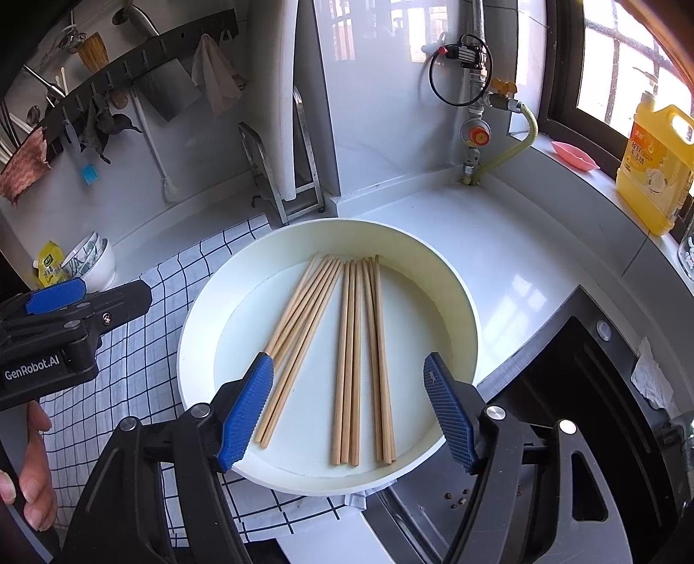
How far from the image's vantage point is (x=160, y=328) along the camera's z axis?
1.112 ft

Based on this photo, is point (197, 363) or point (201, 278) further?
point (201, 278)

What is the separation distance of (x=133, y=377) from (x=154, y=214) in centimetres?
39.1

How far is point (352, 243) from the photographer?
0.33 metres

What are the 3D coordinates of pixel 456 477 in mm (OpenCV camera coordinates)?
(104, 176, 199)

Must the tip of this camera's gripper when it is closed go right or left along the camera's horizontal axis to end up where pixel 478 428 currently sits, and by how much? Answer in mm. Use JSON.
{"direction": "right", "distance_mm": 39}

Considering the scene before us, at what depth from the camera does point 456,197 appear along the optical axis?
0.46m

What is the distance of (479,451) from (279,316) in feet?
0.89

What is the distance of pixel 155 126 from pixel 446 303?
611mm

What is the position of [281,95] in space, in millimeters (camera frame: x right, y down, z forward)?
(-83, -248, 254)

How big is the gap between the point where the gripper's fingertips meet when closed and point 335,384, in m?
0.13

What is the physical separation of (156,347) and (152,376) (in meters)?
0.05

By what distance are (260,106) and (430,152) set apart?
1.016 feet

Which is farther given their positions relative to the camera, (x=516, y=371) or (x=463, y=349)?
(x=516, y=371)

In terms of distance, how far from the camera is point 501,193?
0.44 m

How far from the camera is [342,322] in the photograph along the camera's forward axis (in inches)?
11.27

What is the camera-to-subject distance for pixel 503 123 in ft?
1.17

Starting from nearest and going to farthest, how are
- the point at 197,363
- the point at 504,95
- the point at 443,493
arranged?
1. the point at 443,493
2. the point at 197,363
3. the point at 504,95

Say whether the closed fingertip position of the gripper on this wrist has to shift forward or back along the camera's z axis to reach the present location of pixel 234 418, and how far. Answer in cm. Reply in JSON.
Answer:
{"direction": "back", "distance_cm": 5.6}

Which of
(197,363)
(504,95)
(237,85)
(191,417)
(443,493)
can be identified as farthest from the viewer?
(237,85)

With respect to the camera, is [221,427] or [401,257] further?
[401,257]

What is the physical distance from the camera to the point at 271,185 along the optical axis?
374mm

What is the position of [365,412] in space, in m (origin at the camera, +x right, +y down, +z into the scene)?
(0.015, 0.107, 0.230)

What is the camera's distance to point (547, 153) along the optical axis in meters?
0.32

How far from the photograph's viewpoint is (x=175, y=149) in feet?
1.35

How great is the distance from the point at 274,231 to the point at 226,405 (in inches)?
10.37

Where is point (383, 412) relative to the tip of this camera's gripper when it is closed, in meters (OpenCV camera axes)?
(0.030, 0.067, 0.091)
